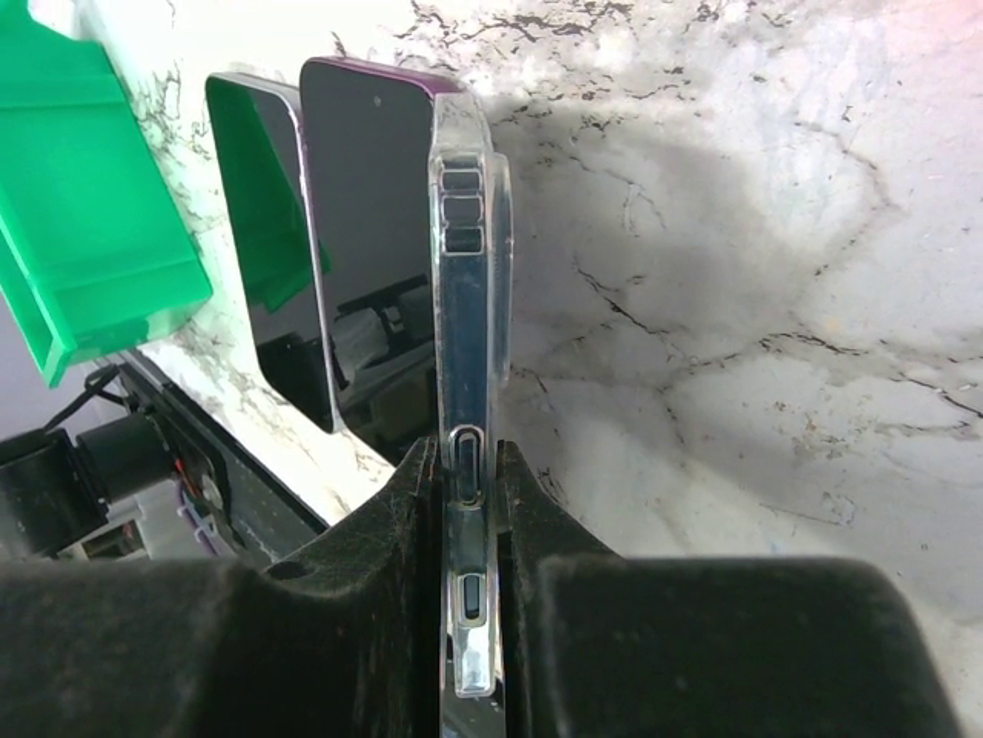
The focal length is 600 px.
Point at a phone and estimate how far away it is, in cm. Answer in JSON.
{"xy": [254, 111], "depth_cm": 21.7}
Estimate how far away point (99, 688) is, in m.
0.030
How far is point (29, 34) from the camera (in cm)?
29.8
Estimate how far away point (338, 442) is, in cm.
29.2
